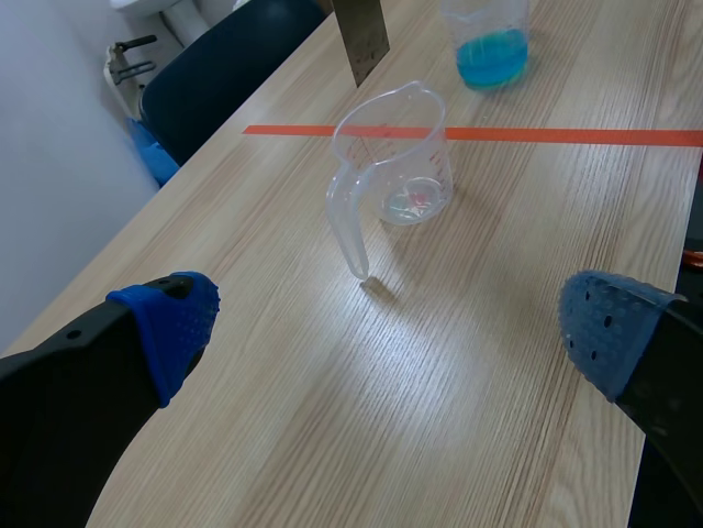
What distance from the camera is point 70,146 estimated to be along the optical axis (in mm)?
1402

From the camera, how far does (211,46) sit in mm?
749

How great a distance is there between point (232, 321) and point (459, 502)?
244 millimetres

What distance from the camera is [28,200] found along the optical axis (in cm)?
103.8

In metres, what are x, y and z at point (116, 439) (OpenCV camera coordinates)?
(-0.044, 0.031, 0.080)

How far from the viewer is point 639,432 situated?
0.751 feet

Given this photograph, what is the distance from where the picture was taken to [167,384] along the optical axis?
9.8cm

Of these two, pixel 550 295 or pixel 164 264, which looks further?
pixel 164 264

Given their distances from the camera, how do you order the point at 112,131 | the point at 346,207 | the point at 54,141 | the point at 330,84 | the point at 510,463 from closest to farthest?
the point at 510,463, the point at 346,207, the point at 330,84, the point at 54,141, the point at 112,131

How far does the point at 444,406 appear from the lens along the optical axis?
277 millimetres

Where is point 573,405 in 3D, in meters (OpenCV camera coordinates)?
(0.127, 0.077, 0.249)

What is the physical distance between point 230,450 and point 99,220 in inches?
49.28

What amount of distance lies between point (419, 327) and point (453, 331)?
0.084 feet

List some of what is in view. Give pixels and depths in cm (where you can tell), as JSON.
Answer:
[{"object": "grey metal strip", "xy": [361, 37]}, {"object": "clear cup", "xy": [390, 154]}, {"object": "blue cup", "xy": [489, 45], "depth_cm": 43.8}]

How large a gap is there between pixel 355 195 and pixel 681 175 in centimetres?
24.3

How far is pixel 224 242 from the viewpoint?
0.47m

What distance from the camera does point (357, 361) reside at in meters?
0.32

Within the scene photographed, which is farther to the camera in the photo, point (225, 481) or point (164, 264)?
point (164, 264)
